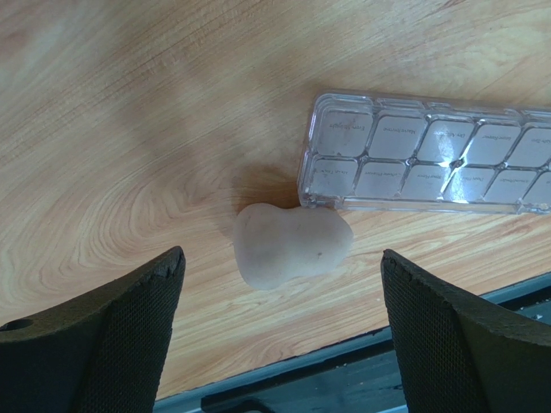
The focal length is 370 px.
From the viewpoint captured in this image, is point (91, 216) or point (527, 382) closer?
point (527, 382)

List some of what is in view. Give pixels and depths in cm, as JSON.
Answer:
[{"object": "palette", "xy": [450, 153], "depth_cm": 15.2}]

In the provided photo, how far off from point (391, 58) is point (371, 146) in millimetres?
33

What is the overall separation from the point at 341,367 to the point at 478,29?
0.269 m

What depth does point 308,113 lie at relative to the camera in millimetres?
148

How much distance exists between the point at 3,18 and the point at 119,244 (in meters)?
0.107

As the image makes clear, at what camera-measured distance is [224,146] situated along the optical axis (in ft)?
0.512

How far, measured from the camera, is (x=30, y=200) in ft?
0.549

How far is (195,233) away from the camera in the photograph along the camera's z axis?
0.623 ft

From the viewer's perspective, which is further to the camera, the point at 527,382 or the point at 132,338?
the point at 132,338

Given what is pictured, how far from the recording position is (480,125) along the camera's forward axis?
144mm

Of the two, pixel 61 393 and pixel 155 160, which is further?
pixel 155 160

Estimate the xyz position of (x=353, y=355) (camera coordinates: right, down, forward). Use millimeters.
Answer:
(64, 122, 301)

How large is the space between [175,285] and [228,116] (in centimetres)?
6.8

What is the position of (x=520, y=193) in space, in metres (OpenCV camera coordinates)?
(0.115, -0.006, 0.171)

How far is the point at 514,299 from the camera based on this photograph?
10.30 inches

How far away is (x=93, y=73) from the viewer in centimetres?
13.2

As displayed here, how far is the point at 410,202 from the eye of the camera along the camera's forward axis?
0.553 ft
